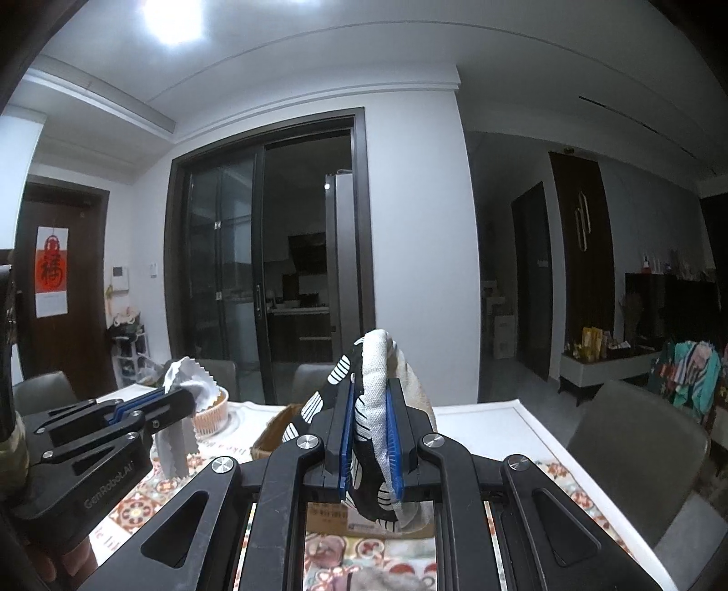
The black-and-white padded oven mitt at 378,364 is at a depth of 0.1 metres.
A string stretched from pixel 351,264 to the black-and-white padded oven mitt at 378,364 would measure 1.6 metres.
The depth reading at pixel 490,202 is 3.3 metres.
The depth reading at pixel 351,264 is 1.7 metres.
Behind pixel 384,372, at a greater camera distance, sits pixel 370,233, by 1.4 metres.
